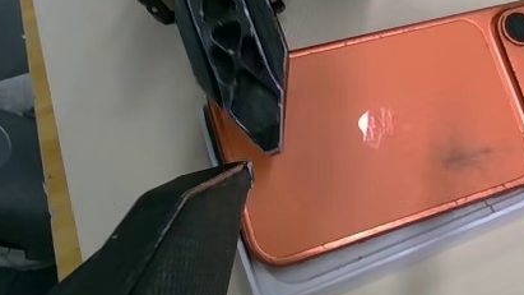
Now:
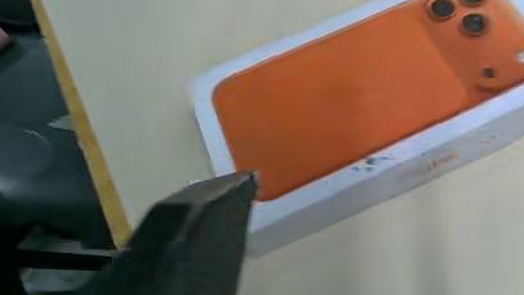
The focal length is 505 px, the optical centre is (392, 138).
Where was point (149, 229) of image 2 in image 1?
on the gripper
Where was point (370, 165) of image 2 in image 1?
moved
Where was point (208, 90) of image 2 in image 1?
moved
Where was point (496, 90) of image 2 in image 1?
moved
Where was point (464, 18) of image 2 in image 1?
moved
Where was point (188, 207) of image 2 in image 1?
on the gripper
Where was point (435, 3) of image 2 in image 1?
moved
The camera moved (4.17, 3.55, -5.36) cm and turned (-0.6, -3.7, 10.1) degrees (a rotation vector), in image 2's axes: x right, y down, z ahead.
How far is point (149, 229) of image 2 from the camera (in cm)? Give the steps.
Same point in image 1: it moves with the camera, so can't triangulate
Estimated depth ≈ 7.0 cm
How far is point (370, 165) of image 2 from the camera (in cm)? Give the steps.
Same point in image 1: it moved, so can't triangulate
Estimated depth ≈ 19.8 cm
